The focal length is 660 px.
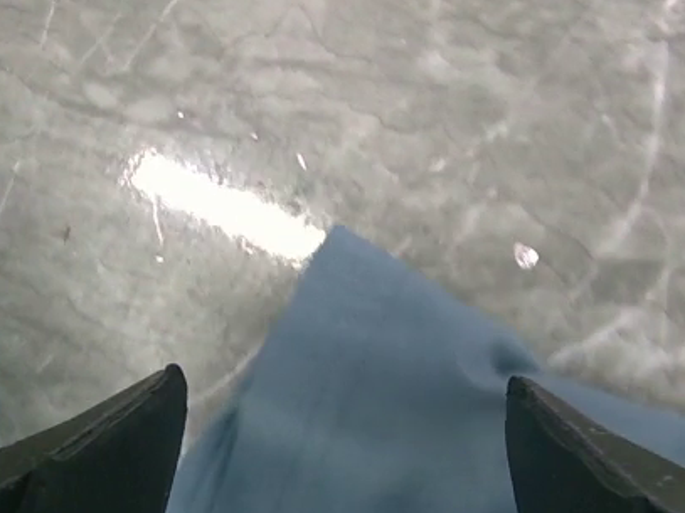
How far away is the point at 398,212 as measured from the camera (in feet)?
0.613

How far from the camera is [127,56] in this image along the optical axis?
0.187 meters

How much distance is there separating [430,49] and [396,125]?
0.024 metres

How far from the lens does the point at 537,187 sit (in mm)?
188

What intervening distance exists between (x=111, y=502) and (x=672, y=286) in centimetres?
16.0

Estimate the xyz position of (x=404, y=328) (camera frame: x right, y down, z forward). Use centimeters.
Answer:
(1.8, 2.0, 18.5)

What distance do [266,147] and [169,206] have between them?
3.1 cm

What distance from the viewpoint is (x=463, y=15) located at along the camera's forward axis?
19.0 centimetres

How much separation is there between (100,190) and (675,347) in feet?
0.558

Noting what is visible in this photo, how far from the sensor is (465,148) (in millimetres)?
188

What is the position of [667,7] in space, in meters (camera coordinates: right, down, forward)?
(0.094, -0.072, 0.192)

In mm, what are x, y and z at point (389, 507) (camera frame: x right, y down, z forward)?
(13, 71, 181)

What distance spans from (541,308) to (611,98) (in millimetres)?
64

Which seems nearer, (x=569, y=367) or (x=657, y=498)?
(x=657, y=498)

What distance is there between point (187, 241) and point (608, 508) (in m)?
0.134

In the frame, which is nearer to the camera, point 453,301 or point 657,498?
point 657,498

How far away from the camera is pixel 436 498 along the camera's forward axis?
0.182 meters

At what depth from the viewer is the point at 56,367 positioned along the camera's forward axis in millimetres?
182

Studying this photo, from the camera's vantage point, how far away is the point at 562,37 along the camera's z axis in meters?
0.191

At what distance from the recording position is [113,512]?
108mm
